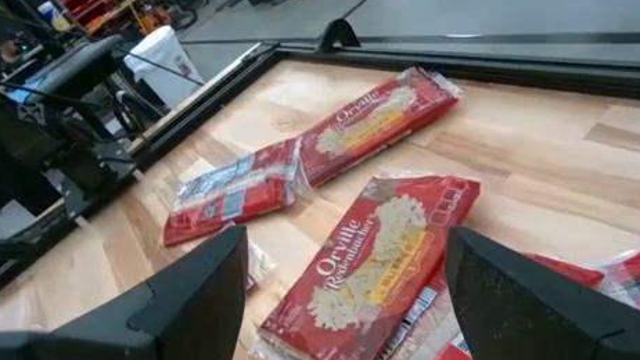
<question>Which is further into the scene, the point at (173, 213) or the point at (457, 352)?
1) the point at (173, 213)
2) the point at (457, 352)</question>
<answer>1)</answer>
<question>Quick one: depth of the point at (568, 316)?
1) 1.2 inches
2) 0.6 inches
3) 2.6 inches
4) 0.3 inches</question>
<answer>3)</answer>
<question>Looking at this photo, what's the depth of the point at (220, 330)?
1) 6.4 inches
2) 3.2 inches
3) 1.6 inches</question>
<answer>2)</answer>
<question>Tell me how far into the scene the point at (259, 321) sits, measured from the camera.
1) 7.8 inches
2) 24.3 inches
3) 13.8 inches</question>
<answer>3)</answer>
